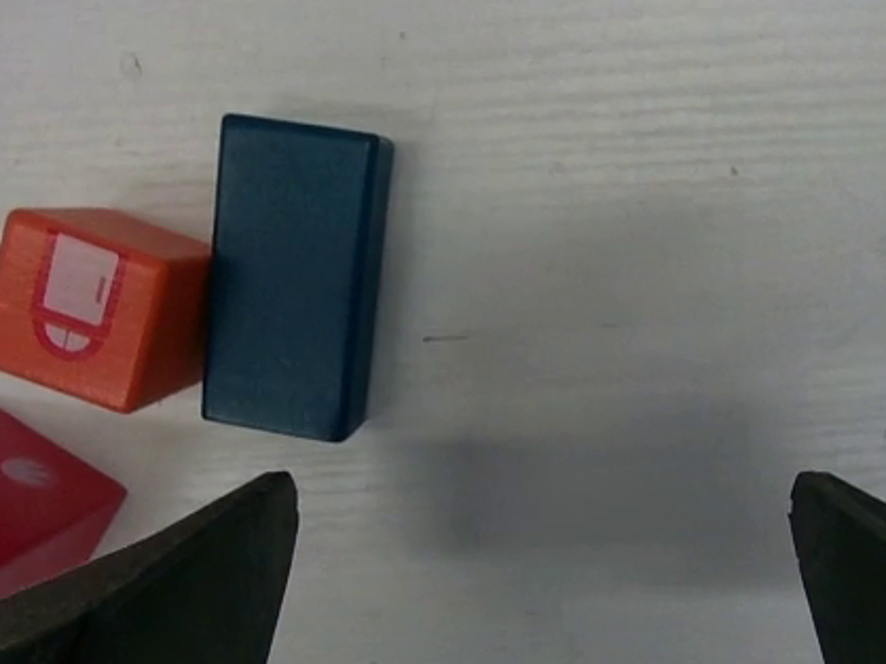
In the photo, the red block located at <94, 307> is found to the left of the gripper.
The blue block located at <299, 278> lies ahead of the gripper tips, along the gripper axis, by 1.2 inches.
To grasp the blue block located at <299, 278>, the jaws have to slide left.
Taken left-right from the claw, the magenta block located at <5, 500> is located 4.1 inches to the left.
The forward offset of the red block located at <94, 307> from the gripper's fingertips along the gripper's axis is 0.7 inches.
